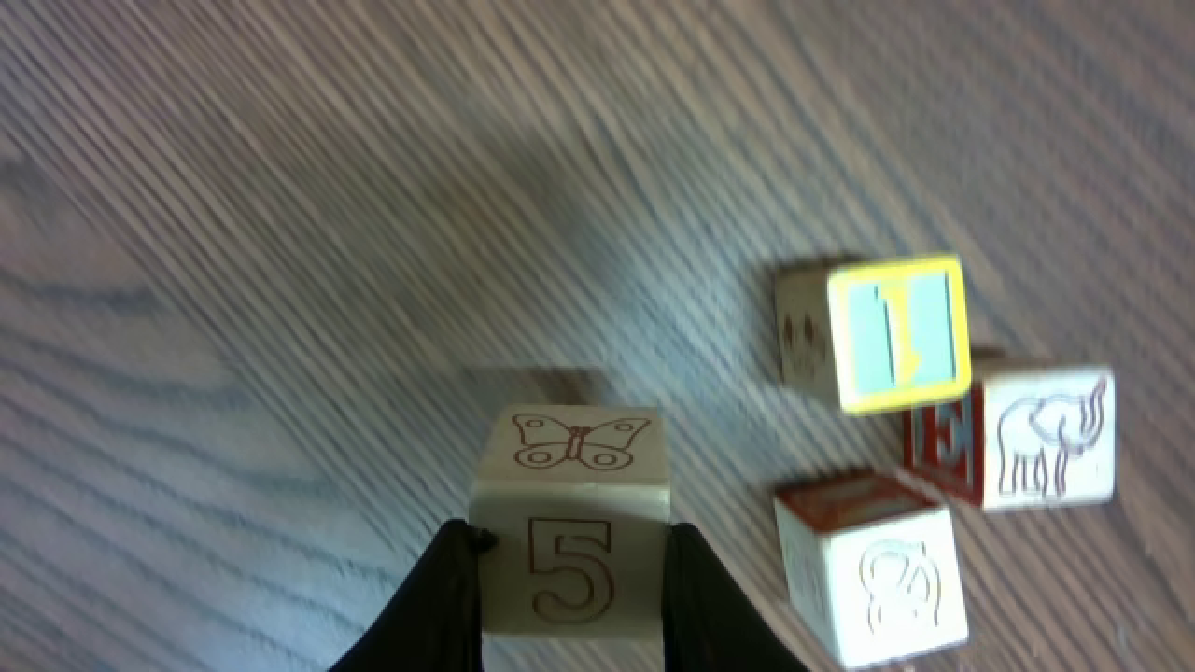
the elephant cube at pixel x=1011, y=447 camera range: 5 inches.
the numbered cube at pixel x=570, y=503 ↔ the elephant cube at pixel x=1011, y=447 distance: 4 inches.
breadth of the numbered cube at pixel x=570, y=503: 1 inch.
